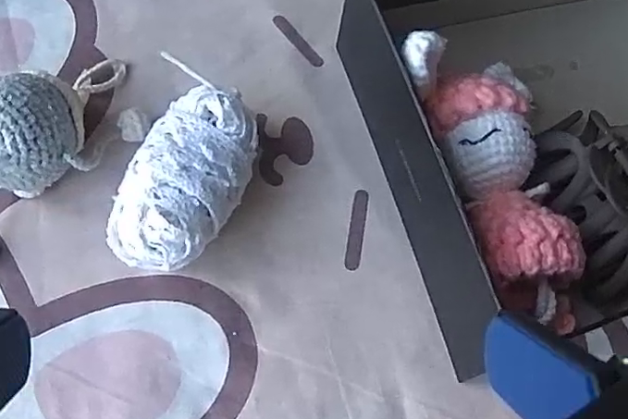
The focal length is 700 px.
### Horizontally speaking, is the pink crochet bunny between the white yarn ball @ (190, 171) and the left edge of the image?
No

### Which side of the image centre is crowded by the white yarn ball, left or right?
Left

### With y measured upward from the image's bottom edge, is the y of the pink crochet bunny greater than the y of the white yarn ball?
No

